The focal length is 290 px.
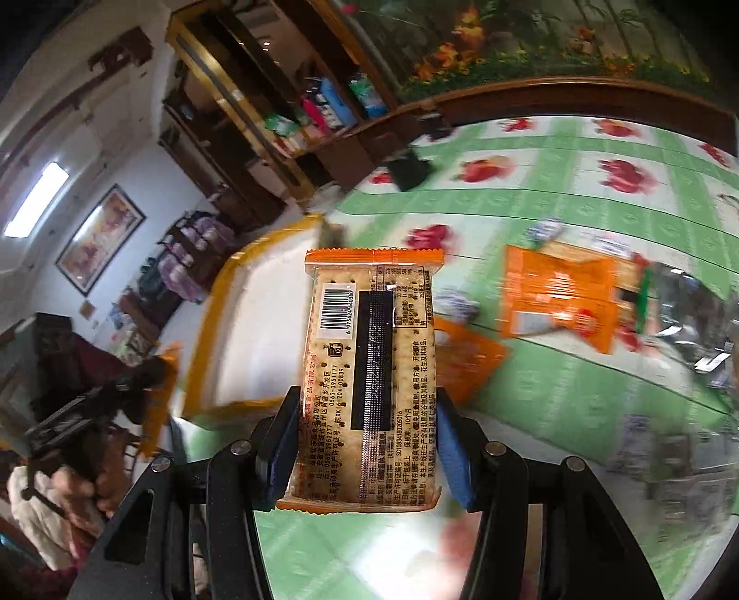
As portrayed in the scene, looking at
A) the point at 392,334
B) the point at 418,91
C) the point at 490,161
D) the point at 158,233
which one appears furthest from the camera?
the point at 158,233

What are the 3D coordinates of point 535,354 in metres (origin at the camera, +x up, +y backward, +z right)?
(-0.025, -0.166, 0.115)

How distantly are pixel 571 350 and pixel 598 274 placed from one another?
0.179ft

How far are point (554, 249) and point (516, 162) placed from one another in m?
0.227

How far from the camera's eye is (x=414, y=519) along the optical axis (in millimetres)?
140

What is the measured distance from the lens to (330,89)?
1261 millimetres

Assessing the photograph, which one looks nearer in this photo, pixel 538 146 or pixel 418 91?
pixel 538 146

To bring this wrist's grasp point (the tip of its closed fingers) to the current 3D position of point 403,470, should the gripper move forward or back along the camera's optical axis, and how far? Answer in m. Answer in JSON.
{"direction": "back", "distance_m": 0.032}

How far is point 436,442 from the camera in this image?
0.330 ft

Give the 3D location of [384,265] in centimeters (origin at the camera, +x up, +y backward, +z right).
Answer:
(2.5, -13.4, 0.9)

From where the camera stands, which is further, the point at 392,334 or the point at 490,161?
the point at 490,161

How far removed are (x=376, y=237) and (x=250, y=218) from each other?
398.9cm

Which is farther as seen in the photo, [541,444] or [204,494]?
[541,444]

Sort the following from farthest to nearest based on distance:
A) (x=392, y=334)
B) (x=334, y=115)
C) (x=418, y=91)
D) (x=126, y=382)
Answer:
(x=334, y=115) > (x=418, y=91) > (x=126, y=382) > (x=392, y=334)

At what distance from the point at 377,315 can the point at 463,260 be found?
169 mm

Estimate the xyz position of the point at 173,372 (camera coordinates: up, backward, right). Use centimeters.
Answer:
(-4.0, -17.1, -14.0)

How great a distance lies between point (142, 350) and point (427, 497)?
475.4cm

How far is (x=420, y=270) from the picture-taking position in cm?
13.2

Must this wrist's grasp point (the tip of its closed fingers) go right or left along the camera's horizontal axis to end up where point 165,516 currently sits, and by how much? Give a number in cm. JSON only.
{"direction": "left", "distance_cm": 5.0}

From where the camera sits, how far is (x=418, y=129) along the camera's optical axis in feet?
3.965

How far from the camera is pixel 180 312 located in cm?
360.1

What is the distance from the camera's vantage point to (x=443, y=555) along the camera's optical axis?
116mm

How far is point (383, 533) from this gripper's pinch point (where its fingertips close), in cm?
10.1

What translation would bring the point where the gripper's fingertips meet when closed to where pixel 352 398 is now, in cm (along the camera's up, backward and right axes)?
(0.5, 2.0, -0.6)

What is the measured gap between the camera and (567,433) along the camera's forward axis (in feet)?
0.407

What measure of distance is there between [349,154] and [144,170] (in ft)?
14.277

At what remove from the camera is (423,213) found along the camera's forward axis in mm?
345
